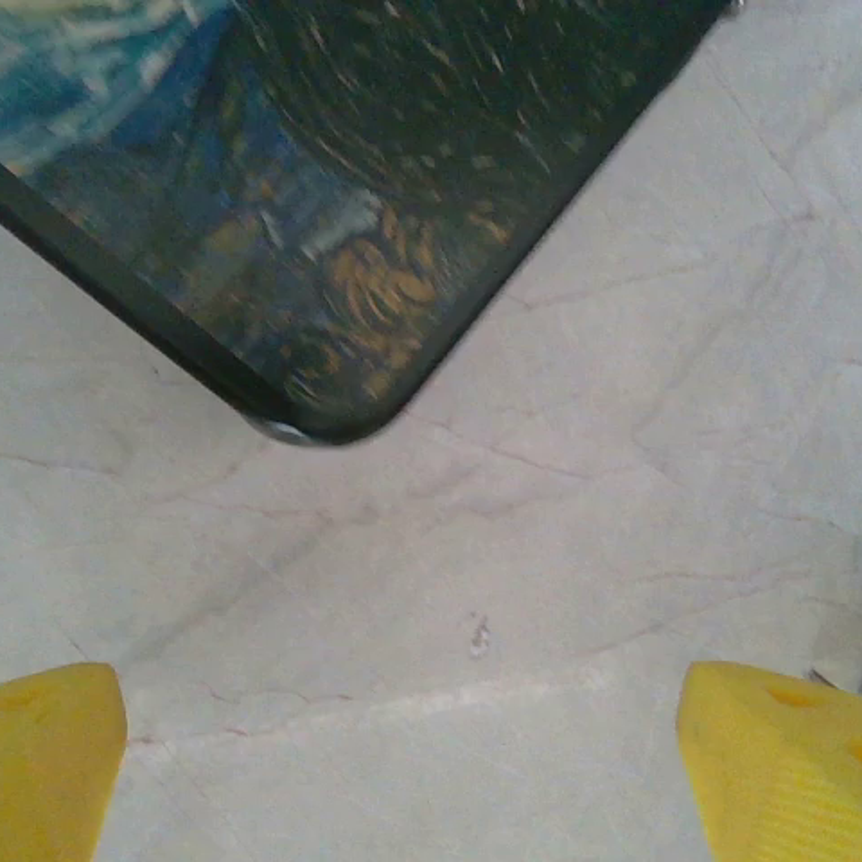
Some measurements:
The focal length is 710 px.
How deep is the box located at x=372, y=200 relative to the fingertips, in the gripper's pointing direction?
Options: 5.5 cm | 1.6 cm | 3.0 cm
3.0 cm
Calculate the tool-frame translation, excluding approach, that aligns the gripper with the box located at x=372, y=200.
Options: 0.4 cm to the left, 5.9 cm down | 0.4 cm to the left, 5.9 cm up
0.4 cm to the left, 5.9 cm up
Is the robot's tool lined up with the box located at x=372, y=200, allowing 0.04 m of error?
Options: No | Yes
No
